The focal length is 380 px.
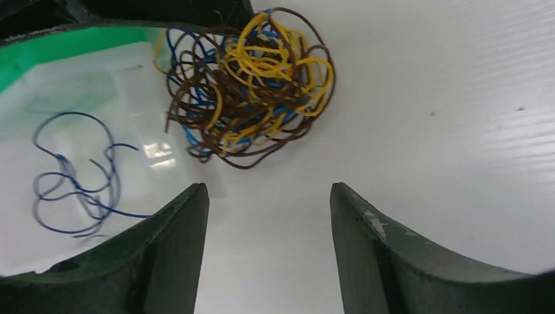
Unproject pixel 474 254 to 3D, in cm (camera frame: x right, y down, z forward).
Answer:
(10.3, 5.1, 20.1)

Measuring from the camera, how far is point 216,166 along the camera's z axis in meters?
0.268

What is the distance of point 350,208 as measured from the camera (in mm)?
114

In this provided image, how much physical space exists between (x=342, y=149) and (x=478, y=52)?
0.281 feet

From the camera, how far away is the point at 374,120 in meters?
0.211

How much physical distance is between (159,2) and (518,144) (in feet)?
0.573

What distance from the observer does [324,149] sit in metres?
0.228

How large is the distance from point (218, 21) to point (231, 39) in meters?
0.022

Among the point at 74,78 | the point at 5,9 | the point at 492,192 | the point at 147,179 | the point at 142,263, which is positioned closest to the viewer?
the point at 142,263

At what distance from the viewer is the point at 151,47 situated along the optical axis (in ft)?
0.794

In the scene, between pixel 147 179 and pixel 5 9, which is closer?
pixel 5 9

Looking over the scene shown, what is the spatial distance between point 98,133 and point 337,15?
222mm

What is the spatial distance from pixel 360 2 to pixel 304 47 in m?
0.039

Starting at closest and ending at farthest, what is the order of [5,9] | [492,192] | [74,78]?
1. [5,9]
2. [492,192]
3. [74,78]

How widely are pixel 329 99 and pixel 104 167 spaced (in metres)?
0.209

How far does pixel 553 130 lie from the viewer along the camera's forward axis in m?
0.174

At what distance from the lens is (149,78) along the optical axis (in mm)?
241

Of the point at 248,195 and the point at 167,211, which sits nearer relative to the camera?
the point at 167,211

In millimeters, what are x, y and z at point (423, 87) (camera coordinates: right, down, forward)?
(75, -36, 196)

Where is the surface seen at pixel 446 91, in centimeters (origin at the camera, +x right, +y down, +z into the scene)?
(8.5, -3.4, 19.1)

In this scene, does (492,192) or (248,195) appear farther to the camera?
(248,195)

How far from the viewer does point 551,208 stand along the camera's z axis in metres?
0.181

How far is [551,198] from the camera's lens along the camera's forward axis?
180mm
